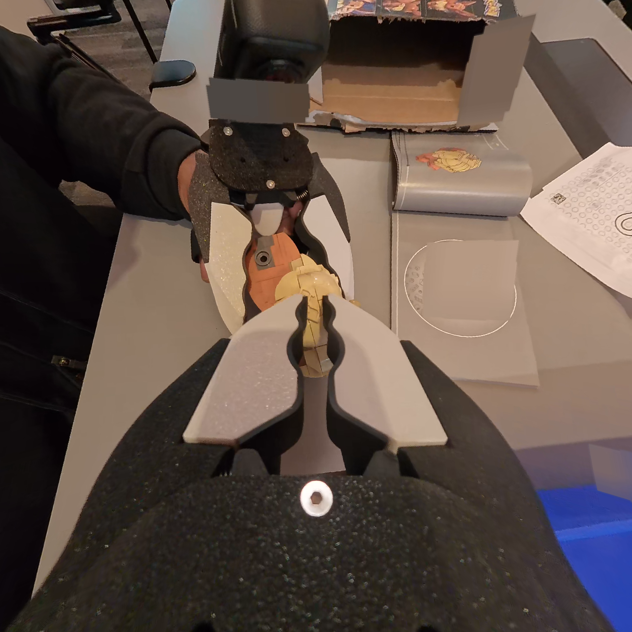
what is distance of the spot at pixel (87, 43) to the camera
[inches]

approximately 79.7 in

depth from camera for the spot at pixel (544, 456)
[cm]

approximately 21.1 cm

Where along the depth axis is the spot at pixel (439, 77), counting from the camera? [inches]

approximately 15.4 in

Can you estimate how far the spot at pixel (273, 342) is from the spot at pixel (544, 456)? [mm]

approximately 252 mm

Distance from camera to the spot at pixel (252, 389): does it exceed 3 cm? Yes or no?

yes

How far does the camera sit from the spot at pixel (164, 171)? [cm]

approximately 25.5 cm

